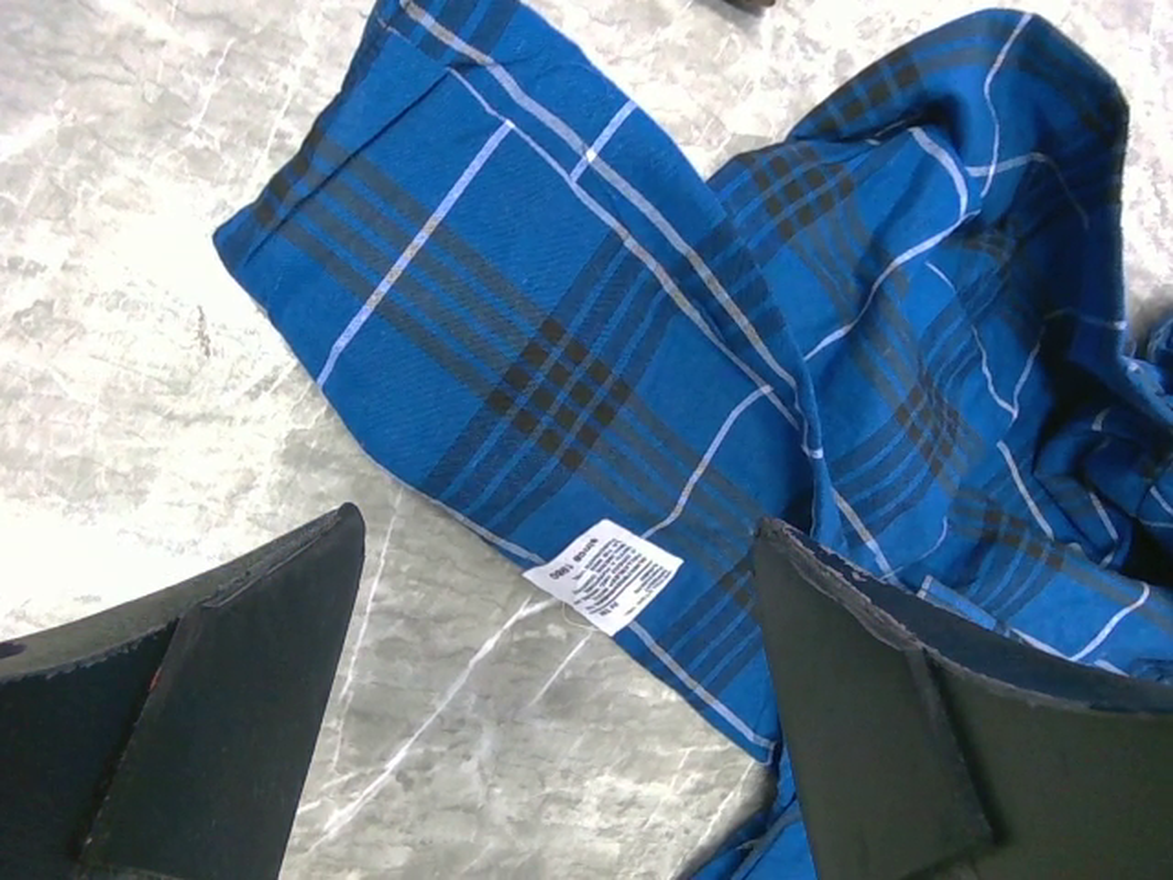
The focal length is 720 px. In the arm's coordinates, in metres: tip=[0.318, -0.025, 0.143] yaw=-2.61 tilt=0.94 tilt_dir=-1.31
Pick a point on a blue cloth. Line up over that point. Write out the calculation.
Blue cloth: pixel (856, 338)
Spot straight below the gripper: (470, 500)
Offset right in the image ≈ 0.142 m
Offset up in the image ≈ 0.060 m
Image right, in the arm's axes = (cos(yaw), sin(yaw)) = (cos(-2.61), sin(-2.61)) = (-0.862, -0.507)
Image up, in the arm's axes = (-sin(yaw), cos(yaw)) = (0.507, -0.862)
Move = offset right × image right + offset up × image up = 0.142 × (-0.862, -0.507) + 0.060 × (0.507, -0.862) = (-0.092, -0.124) m
Goal = tip + move = (0.318, -0.025) + (-0.092, -0.124) = (0.226, -0.149) m
Distance to move = √((-0.092)² + (-0.124)²) = 0.154 m
Lined up before moving (within 0.02 m)? 0.154 ≥ 0.02, so no
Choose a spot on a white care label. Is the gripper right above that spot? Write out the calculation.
White care label: pixel (609, 572)
Spot straight below the gripper: (470, 500)
Offset right in the image ≈ 0.056 m
Offset up in the image ≈ -0.028 m
Image right, in the arm's axes = (cos(yaw), sin(yaw)) = (cos(-2.61), sin(-2.61)) = (-0.862, -0.507)
Image up, in the arm's axes = (-sin(yaw), cos(yaw)) = (0.507, -0.862)
Move = offset right × image right + offset up × image up = 0.056 × (-0.862, -0.507) + (-0.028) × (0.507, -0.862) = (-0.062, -0.004) m
Goal = tip + move = (0.318, -0.025) + (-0.062, -0.004) = (0.256, -0.029) m
Distance to move = √((-0.062)² + (-0.004)²) = 0.062 m
Lined up (within 0.02 m)? 0.062 ≥ 0.02, so no
